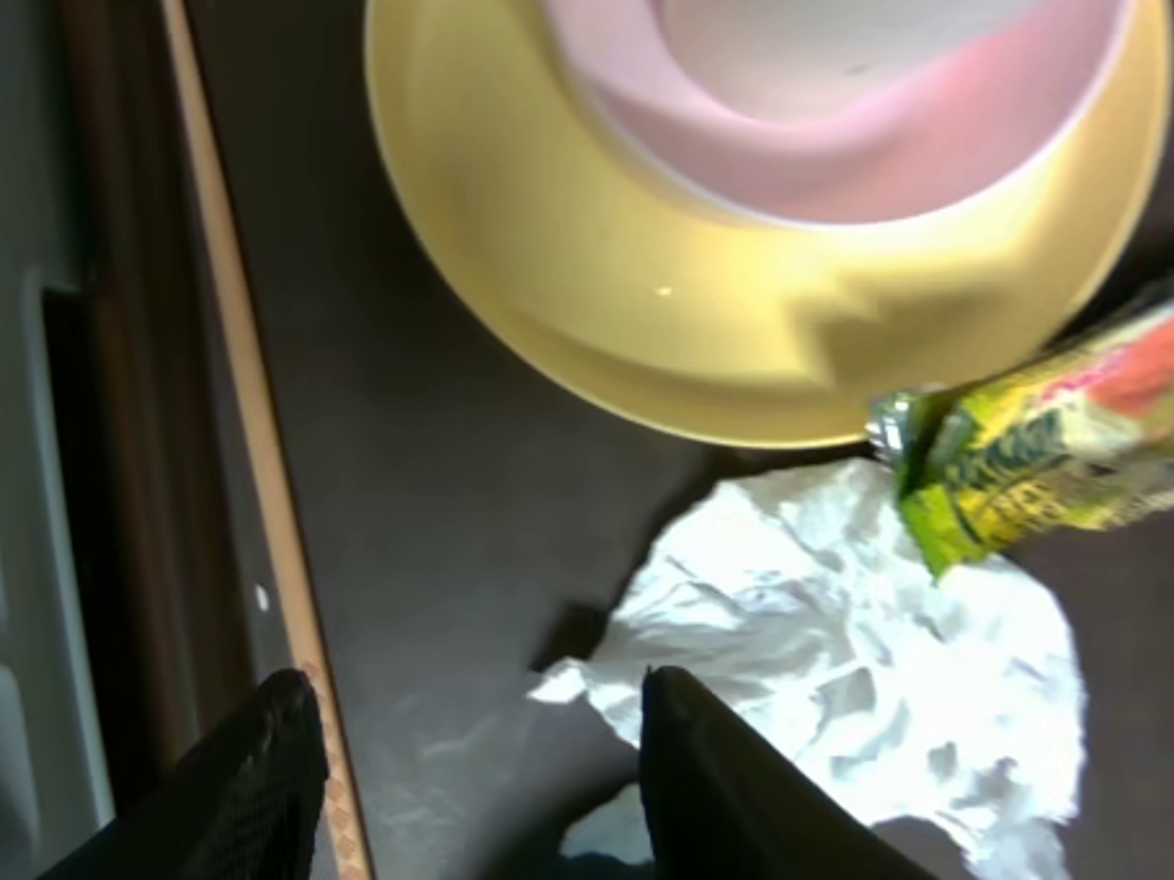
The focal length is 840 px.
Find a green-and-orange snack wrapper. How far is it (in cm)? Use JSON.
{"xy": [1079, 442], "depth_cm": 19.7}
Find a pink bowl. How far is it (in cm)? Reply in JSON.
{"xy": [891, 161], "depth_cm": 18.0}
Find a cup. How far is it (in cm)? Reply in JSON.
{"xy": [801, 27], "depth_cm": 14.7}
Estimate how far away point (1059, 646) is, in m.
0.183
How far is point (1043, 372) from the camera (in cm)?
17.6
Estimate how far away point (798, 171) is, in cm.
18.6
